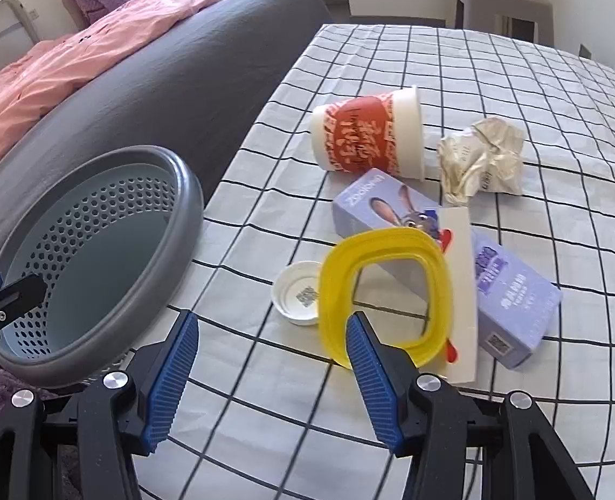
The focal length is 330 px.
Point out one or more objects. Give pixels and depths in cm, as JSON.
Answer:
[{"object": "table", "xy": [542, 100], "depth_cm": 29.4}]

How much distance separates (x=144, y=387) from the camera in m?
0.07

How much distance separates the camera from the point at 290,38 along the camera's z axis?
82.2 cm

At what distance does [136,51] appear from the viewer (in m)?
0.51

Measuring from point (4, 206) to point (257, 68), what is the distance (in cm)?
63.5

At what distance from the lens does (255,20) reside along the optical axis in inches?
26.21

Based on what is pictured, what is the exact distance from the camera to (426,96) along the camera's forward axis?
0.32 m

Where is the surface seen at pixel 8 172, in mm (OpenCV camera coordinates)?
(-445, -112, 335)

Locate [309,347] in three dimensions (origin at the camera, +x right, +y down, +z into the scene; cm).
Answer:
(0.2, 5.6, 18.5)

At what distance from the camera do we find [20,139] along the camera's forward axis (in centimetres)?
38.8

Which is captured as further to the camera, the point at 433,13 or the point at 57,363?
the point at 433,13

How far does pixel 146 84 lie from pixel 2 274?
38.3 centimetres

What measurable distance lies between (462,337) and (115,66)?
0.68m

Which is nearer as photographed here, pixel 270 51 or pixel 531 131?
pixel 531 131

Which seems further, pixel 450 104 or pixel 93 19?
pixel 93 19

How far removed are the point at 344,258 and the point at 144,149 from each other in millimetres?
247

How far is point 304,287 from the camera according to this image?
8.20 inches

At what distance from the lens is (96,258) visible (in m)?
0.38
